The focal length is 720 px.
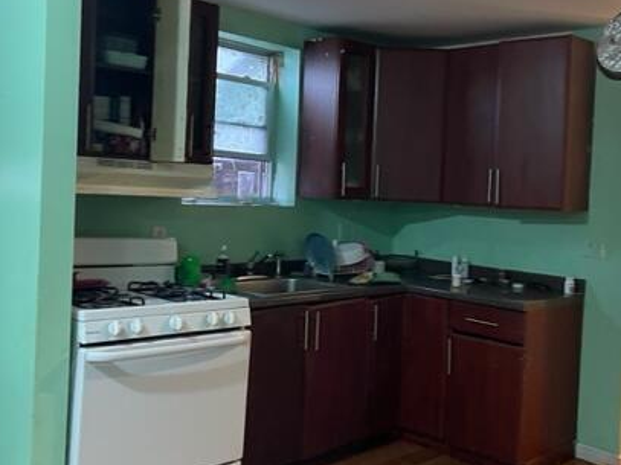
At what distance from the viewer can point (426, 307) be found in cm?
396

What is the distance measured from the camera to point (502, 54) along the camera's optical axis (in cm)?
391

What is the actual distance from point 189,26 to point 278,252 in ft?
5.20

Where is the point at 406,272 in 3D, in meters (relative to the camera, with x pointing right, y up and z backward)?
(0.63, -0.26, -4.64)

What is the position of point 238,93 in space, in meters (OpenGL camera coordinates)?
(-0.41, 0.80, -4.11)

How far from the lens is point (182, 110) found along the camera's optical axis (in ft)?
10.1

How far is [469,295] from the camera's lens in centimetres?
378

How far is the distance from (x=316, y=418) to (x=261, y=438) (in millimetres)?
334

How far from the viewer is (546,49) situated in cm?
373

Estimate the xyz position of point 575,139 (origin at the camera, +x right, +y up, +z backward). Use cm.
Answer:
(142, 50, -373)

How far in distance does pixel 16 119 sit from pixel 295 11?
5.79 feet

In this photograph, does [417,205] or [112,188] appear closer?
[112,188]

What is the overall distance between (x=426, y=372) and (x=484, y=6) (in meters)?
1.98

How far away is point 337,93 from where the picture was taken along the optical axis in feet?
13.4

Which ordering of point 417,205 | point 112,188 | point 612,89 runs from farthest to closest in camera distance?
1. point 417,205
2. point 612,89
3. point 112,188

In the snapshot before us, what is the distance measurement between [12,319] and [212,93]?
4.48 feet

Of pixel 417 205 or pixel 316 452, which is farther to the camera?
pixel 417 205

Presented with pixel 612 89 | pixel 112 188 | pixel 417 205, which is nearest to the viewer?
pixel 112 188

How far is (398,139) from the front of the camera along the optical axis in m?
4.27

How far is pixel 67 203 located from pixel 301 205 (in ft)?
6.44

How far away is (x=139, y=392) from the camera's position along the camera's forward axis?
278 cm

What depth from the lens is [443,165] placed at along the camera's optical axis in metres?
4.21
